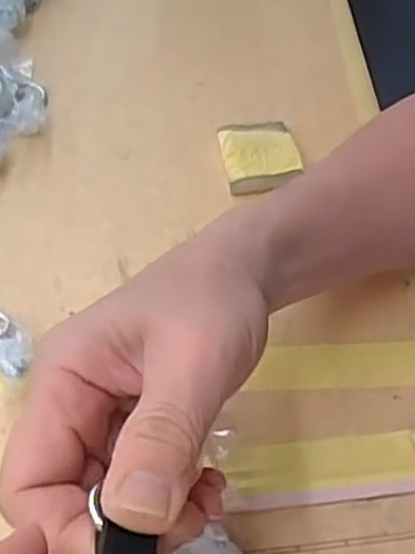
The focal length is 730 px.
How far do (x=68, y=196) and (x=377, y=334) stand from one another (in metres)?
0.187

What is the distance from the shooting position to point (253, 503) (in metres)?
0.313

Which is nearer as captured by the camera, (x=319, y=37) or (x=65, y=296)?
(x=65, y=296)

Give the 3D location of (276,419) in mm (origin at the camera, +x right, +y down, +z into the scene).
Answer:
(32, 66, 337)

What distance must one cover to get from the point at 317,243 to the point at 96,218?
14.4 cm

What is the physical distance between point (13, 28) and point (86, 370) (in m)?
0.346

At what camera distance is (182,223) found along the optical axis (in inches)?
16.18

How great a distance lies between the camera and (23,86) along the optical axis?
458mm

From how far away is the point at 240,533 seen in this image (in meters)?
0.308

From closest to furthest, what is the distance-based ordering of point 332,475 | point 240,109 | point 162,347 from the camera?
point 162,347 → point 332,475 → point 240,109

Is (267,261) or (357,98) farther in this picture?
(357,98)

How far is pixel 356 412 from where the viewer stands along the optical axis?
339 millimetres

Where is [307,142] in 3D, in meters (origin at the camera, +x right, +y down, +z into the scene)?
(0.064, -0.085, 0.454)

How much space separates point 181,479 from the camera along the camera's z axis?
20.2 centimetres

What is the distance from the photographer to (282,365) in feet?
1.160

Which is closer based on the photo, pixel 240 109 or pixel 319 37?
pixel 240 109

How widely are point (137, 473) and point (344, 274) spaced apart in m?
0.165

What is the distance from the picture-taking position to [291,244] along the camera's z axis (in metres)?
0.296

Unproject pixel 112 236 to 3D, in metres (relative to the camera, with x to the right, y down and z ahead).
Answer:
(-0.051, -0.022, 0.398)

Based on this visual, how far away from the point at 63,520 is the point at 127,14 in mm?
423

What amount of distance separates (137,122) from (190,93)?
4.1 cm

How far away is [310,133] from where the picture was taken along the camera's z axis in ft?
1.511

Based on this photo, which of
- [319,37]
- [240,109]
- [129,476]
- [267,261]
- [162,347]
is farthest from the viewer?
[319,37]
